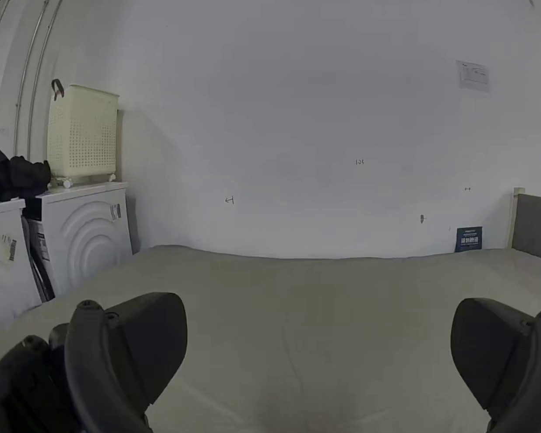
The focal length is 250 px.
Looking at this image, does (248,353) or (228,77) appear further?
(228,77)

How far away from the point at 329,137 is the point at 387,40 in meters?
0.61

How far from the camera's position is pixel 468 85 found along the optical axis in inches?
34.86

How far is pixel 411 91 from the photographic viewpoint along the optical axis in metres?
0.97

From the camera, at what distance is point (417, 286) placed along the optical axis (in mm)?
782

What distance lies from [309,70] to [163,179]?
0.96 metres

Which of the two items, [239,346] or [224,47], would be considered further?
[224,47]

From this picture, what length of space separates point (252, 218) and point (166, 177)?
536 millimetres

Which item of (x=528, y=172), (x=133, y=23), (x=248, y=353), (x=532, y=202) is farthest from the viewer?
(x=133, y=23)

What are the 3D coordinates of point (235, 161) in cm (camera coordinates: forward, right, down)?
(120.6, -17.6, -26.8)

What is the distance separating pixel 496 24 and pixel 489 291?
156.0cm

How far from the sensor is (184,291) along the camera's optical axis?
2.762 ft

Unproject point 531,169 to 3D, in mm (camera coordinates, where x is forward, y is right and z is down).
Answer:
(881, 1522, -226)

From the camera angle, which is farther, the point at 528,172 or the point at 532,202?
the point at 528,172

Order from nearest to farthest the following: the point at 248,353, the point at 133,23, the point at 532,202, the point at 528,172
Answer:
the point at 248,353 < the point at 532,202 < the point at 528,172 < the point at 133,23

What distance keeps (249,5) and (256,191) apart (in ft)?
3.34

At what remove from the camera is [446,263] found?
3.038ft

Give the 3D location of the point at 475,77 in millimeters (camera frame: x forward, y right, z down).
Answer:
(863, 1078, -736)

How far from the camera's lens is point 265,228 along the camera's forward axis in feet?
4.08

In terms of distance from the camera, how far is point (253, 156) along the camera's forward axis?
46.61 inches

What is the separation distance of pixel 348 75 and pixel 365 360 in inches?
45.41

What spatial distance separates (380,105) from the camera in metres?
1.01

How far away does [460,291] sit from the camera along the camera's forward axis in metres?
0.68
